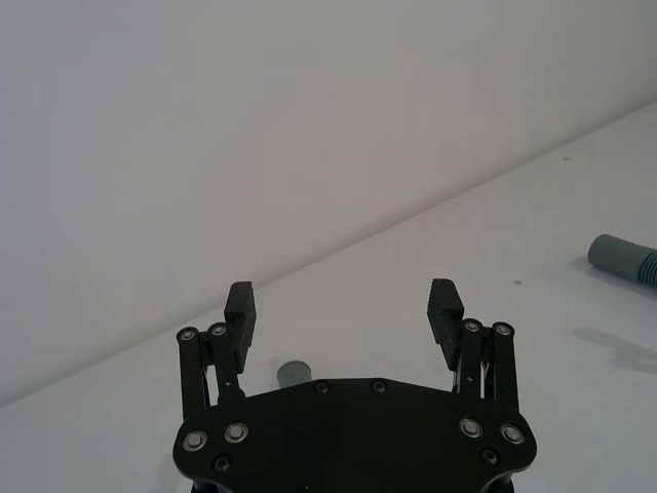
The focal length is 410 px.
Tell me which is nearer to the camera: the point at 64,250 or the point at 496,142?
the point at 64,250

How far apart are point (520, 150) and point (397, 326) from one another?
34.1 centimetres

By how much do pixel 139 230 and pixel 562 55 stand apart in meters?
0.52

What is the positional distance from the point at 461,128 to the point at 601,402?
0.33 m

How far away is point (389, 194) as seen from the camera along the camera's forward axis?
0.47 metres

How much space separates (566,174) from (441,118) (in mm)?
170

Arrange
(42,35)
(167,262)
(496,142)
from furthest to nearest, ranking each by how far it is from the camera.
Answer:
(496,142) → (167,262) → (42,35)

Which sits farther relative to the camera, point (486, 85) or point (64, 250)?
point (486, 85)

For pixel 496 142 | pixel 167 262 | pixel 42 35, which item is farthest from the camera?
pixel 496 142

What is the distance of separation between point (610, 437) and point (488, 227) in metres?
0.25

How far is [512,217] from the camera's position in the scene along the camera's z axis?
1.464 feet

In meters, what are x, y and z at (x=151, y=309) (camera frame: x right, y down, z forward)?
(-0.162, 0.057, 0.371)

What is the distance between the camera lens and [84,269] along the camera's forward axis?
12.82 inches

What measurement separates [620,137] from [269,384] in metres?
0.54

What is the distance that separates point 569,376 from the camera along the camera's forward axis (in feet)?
0.87

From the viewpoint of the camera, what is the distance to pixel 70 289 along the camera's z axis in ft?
1.07

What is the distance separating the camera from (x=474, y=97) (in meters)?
0.47

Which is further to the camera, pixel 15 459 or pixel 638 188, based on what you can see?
pixel 638 188

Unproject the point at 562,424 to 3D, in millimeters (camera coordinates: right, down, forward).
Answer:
(139, 105, 238)

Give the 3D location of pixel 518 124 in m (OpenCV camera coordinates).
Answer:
(0.242, -0.156, 0.509)

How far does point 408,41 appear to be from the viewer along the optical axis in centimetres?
39.9

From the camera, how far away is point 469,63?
1.449 feet

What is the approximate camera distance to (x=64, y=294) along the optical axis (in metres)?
0.32
